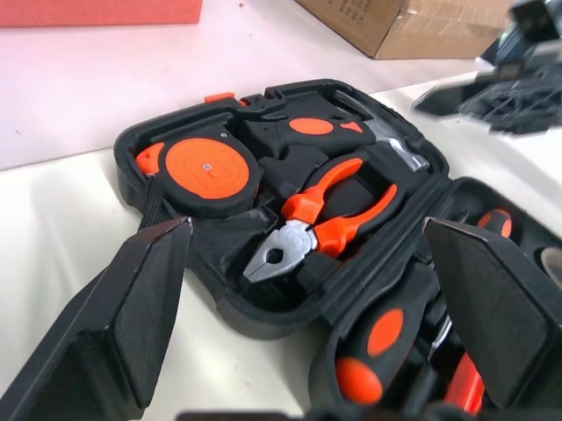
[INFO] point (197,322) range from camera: 16.9 cm
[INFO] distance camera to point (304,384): 16.5 cm
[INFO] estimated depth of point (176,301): 9.0 cm
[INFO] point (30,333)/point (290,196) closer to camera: point (30,333)
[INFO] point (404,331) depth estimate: 16.1 cm
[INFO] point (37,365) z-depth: 5.4 cm
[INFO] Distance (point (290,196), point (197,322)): 8.4 cm
